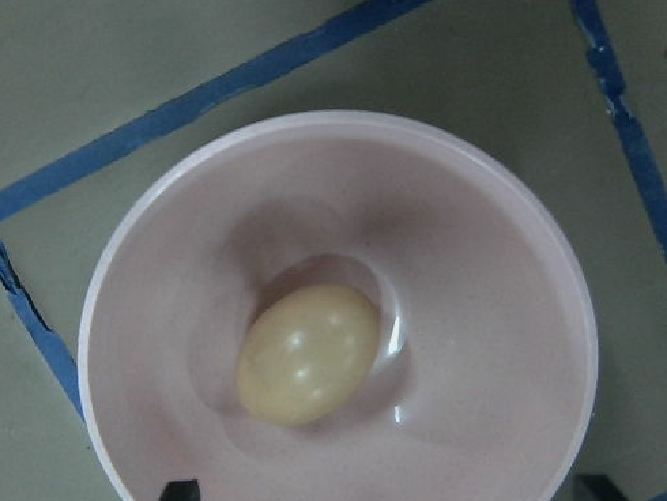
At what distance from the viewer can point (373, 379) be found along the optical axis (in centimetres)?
24.4

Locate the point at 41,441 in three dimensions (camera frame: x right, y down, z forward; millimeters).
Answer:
(-117, 77, 251)

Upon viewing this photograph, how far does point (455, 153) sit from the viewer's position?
0.18 m

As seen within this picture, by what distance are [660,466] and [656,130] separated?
141 mm

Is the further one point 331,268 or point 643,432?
point 643,432

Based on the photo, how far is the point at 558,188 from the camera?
0.793 feet

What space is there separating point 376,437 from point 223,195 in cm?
10.7

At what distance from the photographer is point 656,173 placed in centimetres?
24.2

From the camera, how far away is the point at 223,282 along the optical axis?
232 millimetres

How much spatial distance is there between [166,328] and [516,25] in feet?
0.54

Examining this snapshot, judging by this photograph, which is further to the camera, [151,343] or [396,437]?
[396,437]

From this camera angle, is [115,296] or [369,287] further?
[369,287]

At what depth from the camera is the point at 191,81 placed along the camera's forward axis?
22.9 centimetres

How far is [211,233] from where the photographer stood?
0.22 metres

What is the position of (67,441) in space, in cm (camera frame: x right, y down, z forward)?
(-10.7, 7.7, 25.2)

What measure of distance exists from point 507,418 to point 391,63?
131 millimetres

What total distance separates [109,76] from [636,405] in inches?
9.61

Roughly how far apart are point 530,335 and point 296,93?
11.8cm

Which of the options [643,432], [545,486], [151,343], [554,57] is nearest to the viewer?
[545,486]

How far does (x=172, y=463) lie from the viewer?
206 millimetres

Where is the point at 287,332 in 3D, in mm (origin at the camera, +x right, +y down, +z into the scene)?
(-15, 28, 213)

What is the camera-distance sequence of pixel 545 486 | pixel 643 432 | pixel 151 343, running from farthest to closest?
pixel 643 432, pixel 151 343, pixel 545 486

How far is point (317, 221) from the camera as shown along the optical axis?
0.23m
